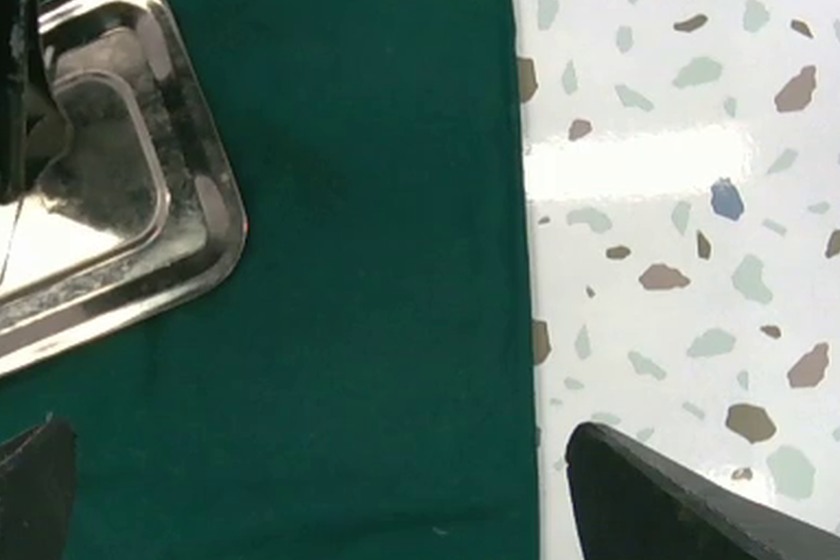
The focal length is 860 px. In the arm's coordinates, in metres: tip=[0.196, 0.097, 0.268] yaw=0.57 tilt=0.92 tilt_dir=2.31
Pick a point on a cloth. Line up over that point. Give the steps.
Cloth: pixel (307, 442)
Going straight down, the gripper lands at: (447, 393)
Gap right in the image ≈ -0.066 m
Gap up in the image ≈ -0.024 m
Image right, in the arm's axes = (cos(yaw), sin(yaw)) = (cos(0.57), sin(0.57)) = (0.842, 0.540)
Image up, in the arm's axes = (-sin(yaw), cos(yaw)) = (-0.540, 0.842)
Move = gap right × image right + gap up × image up = -0.066 × (0.842, 0.540) + (-0.024) × (-0.540, 0.842) = (-0.043, -0.056) m
Goal = tip + move = (0.196, 0.097) + (-0.043, -0.056) = (0.153, 0.041) m
Length of the move = √((-0.043)² + (-0.056)²) = 0.071 m
Lined up before the move (within 0.02 m)? 0.071 ≥ 0.02, so no
